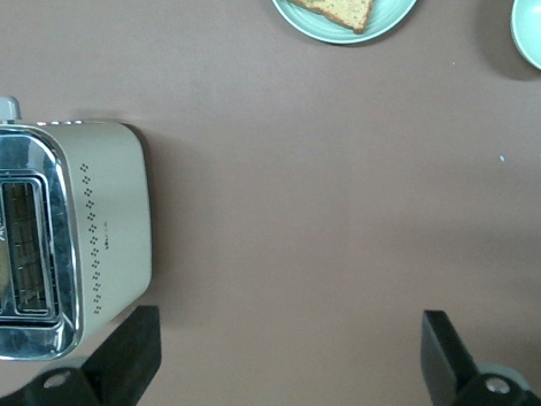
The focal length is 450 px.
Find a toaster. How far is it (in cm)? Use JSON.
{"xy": [61, 184], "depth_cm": 44.7}
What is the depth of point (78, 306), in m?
0.469
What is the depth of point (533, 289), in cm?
57.5
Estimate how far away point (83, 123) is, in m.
0.536
